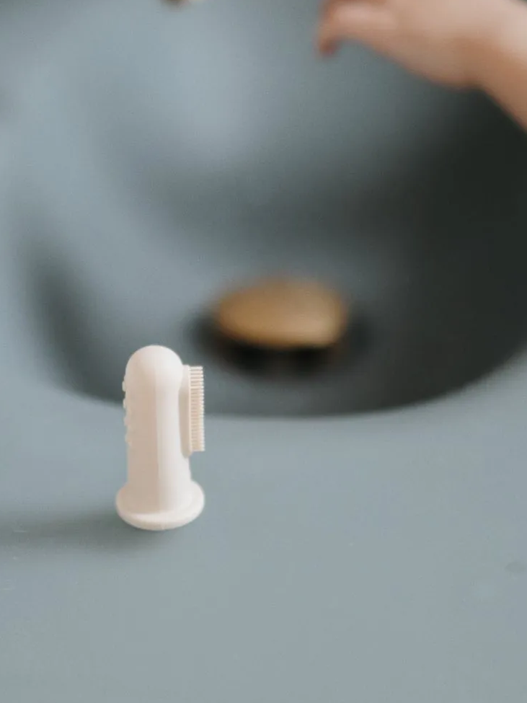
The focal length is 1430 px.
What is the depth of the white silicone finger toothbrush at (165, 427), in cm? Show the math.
Edges: (160, 346), (159, 530)
Physical size across the view: about 6.5 cm
Size in the image = sqrt((160 - 159)^2 + (530 - 346)^2) = 184 px
Depth = focal length * physical size / size in the image = 1430 * 6.5 / 184 = 50.5 cm
